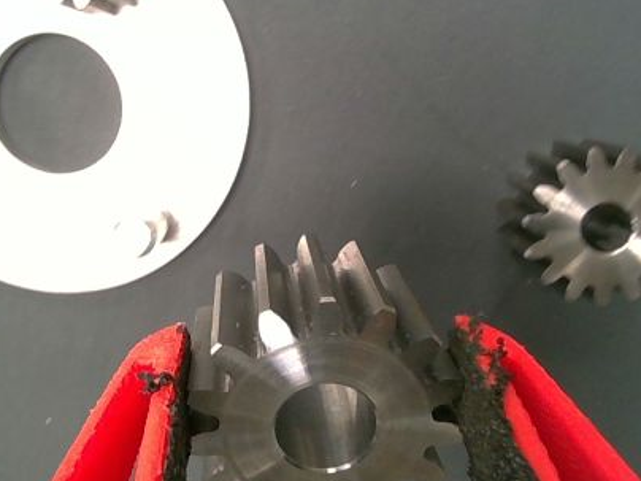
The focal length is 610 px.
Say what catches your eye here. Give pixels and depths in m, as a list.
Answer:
- smaller gear (316,411): 0.093 m

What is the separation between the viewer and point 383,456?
0.092 metres

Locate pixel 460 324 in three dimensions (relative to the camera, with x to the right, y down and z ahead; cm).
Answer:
(2.0, 1.2, 9.2)

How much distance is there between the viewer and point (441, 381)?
90 mm

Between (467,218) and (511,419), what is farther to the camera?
(467,218)

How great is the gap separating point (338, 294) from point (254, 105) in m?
0.136

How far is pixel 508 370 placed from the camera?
3.33 inches

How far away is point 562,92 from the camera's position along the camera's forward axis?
0.220 meters

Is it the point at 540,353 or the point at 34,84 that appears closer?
the point at 34,84

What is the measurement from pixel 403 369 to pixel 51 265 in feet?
0.566

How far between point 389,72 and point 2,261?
0.159m

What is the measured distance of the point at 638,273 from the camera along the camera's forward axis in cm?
20.5

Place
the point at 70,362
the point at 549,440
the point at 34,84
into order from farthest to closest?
the point at 70,362, the point at 34,84, the point at 549,440

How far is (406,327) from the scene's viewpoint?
92 mm

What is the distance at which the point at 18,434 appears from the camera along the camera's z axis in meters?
0.238

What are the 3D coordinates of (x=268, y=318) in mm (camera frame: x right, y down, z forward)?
(-7, 11, 87)

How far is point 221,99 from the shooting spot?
8.23 inches

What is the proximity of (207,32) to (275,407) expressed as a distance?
0.504 ft
